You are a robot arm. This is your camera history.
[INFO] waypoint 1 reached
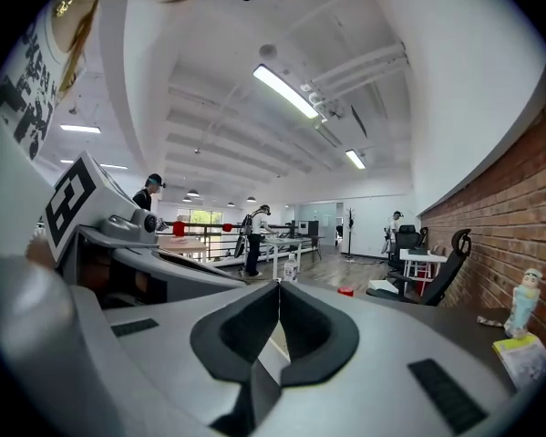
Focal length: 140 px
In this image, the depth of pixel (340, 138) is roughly 2.3 metres.
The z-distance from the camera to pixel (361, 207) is 4.4 metres.
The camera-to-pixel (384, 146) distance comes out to 2.7 metres.
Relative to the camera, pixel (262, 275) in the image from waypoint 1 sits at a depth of 2.8 metres.
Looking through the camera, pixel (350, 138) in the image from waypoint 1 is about 2.2 metres away.
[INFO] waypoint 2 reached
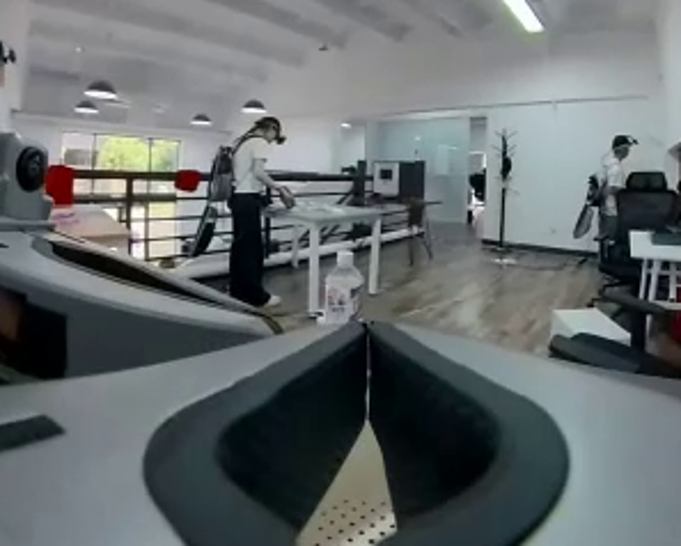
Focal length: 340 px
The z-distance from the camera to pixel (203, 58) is 5.1 metres.
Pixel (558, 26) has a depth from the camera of 3.4 metres.
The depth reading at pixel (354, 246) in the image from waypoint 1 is 4.5 metres.
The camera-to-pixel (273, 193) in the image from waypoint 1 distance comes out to 7.3 metres.
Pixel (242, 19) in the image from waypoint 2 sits 4.5 metres from the camera.
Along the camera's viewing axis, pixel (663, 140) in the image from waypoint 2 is 3.0 metres out.
